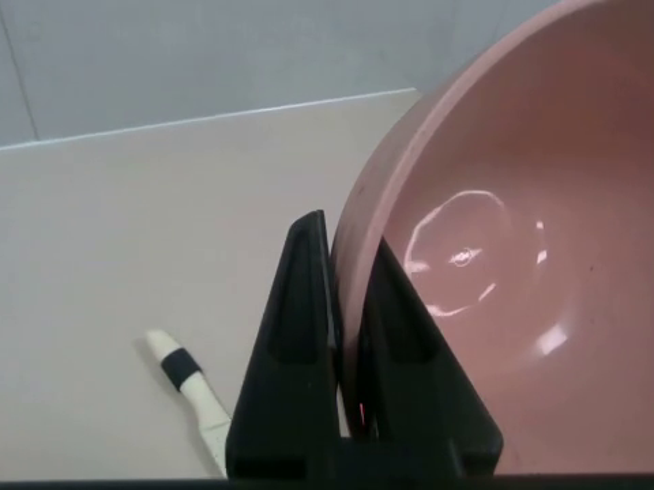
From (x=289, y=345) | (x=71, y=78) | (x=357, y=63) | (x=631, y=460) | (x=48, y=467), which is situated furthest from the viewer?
(x=357, y=63)

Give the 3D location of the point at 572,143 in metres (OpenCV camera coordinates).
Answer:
(0.074, -0.031, 0.138)

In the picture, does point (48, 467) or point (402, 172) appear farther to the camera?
point (48, 467)

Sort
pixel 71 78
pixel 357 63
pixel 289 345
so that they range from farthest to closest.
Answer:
pixel 357 63 → pixel 71 78 → pixel 289 345

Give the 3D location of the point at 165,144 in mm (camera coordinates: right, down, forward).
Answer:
(-210, -131, 567)

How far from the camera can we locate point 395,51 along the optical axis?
762mm

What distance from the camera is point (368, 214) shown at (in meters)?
0.086

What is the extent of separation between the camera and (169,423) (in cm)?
31.5

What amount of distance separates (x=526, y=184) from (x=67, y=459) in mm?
315

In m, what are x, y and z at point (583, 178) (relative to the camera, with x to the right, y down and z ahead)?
(0.081, -0.021, 0.146)

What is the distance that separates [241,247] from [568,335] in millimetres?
365

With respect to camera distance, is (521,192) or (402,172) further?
(521,192)

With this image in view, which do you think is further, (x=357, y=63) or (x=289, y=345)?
(x=357, y=63)

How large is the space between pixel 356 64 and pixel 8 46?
483 mm

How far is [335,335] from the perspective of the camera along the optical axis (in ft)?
0.273

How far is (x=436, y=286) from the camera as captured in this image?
14.2 cm

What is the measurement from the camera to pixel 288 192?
570mm

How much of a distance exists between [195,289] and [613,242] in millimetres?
344

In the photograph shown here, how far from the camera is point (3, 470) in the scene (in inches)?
10.49

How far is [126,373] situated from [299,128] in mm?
462

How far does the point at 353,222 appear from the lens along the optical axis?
0.308ft

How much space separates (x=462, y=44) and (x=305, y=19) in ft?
1.236

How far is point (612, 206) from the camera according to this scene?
0.490 feet
